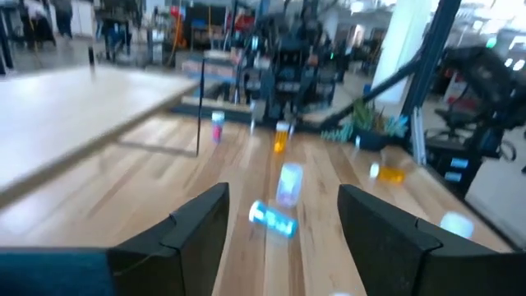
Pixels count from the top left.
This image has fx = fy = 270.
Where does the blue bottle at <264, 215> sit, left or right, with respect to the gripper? Confirmed: left.
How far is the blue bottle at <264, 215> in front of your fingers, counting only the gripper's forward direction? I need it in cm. 21.1 cm.
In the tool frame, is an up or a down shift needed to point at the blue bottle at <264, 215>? You'd move down.
